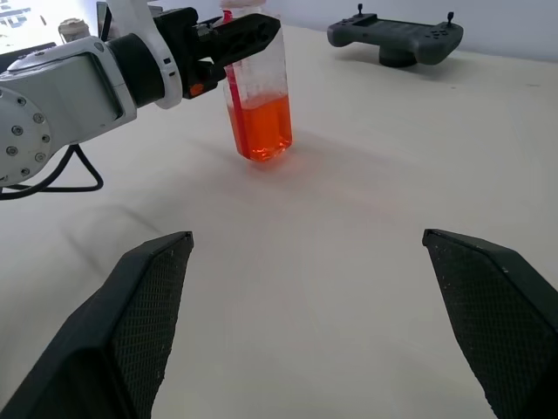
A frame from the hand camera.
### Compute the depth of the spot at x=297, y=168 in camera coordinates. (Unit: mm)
364

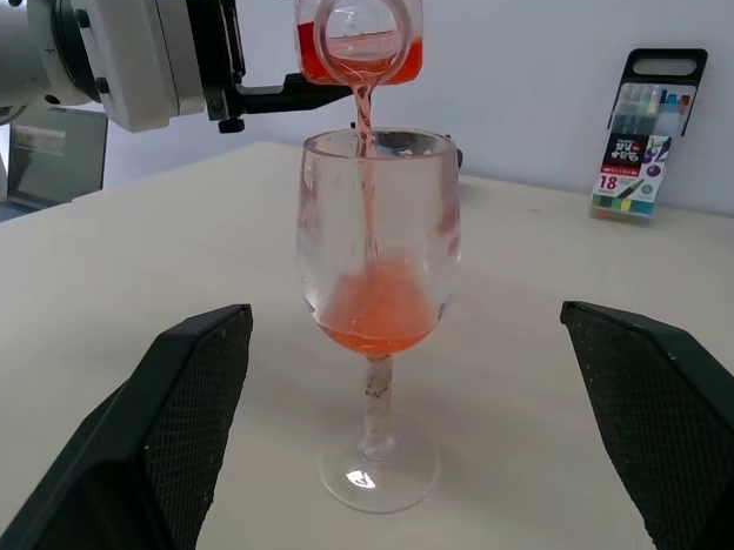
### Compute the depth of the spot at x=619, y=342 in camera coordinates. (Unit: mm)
83

